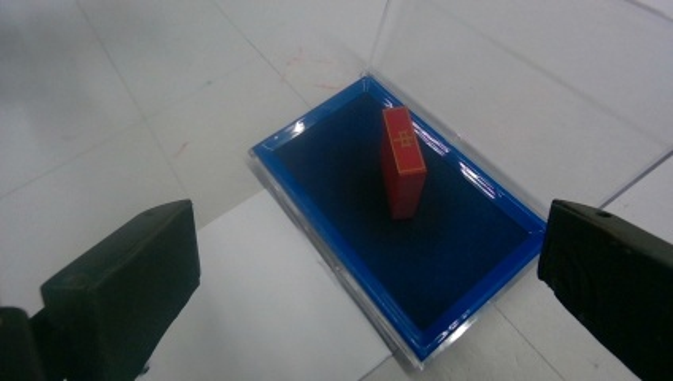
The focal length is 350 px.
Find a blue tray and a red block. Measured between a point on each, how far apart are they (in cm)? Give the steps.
Blue tray: at (349, 262), depth ≈ 15.5 cm
Red block: at (402, 162), depth ≈ 12.8 cm
Difference in the image plane ≈ 4.6 cm
Depth difference = 15.5 − 12.8 = 2.7 cm
Total distance = √(difference in the image plane² + depth difference²) = √(4.6² + 2.7²) = 5.3 cm
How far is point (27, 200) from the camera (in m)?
0.207
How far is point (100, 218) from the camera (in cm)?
19.7
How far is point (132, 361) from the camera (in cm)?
6.5
